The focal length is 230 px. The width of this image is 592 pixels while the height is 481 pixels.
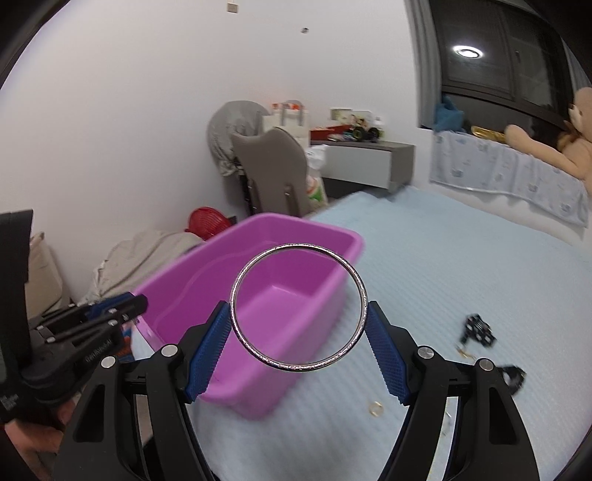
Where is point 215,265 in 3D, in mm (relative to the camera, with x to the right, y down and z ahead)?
(-161, 25, 430)

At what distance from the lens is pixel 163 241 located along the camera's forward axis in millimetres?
980

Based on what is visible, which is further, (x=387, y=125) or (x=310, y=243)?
(x=387, y=125)

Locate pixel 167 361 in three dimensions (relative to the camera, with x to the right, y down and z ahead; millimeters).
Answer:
(-46, 38, 64)

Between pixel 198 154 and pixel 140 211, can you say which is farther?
pixel 198 154

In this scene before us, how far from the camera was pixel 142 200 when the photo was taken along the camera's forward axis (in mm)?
1057

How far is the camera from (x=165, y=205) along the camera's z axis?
46.28 inches

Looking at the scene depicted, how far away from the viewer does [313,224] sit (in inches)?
17.71

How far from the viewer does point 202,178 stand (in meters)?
1.309

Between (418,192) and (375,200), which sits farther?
(418,192)

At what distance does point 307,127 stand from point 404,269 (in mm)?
880

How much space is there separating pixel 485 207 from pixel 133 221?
2042 millimetres

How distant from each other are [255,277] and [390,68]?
1.419 metres

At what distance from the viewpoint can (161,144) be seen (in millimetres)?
1029

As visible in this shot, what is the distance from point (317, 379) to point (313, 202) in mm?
853

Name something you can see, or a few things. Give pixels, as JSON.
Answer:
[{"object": "large silver bangle", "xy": [296, 307]}]

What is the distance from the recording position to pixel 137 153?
0.937 meters

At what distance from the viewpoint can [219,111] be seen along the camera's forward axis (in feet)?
3.809
